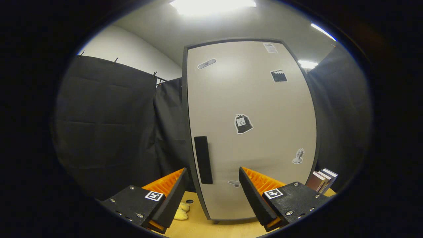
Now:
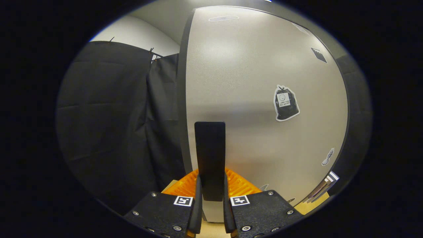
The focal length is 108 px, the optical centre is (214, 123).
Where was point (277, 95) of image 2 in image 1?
[236, 120]
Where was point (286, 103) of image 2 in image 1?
[242, 124]
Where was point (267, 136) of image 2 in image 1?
[233, 141]
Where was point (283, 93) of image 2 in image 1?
[240, 118]
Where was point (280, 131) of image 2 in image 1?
[241, 138]
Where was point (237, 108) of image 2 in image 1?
[214, 128]
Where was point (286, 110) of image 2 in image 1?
[242, 128]
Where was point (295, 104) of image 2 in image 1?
[249, 123]
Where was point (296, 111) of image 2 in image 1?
[251, 127]
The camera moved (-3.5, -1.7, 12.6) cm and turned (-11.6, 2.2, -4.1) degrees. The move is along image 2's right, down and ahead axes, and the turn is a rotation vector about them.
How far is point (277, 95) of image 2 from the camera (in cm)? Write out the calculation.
In image 1: (236, 120)
Lens distortion: too large to triangulate
Depth by eye ≈ 11.3 cm
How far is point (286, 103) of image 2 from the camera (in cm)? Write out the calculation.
In image 1: (242, 124)
Lens distortion: too large to triangulate
Depth by eye ≈ 11.3 cm
